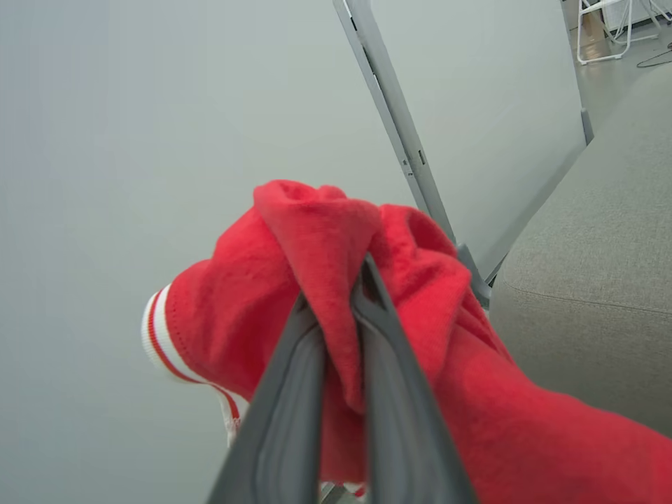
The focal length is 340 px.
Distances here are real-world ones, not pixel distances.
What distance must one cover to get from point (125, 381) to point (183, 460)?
153mm

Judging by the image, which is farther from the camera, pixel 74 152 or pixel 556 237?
pixel 556 237

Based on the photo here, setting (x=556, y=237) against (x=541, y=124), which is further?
(x=541, y=124)

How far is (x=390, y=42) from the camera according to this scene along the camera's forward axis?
2.248ft

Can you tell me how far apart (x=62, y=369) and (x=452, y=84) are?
91.9 centimetres

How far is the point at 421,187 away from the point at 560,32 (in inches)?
36.19

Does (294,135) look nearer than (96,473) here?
No

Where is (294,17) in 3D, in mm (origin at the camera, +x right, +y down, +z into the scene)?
(-70, -399, 555)

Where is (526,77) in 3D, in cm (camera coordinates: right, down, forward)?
(58.5, -53.5, 100.8)

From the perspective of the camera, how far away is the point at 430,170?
78.6cm

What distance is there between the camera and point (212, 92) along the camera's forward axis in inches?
18.96

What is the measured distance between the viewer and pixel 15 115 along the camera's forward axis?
0.348 meters

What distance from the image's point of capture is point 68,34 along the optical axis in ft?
1.211

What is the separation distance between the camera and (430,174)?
30.99 inches

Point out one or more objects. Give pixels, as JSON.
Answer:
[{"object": "red garment", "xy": [416, 280]}]

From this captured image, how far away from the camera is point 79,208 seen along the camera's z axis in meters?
0.396

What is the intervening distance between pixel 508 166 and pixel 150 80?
926mm

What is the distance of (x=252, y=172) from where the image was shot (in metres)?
0.531
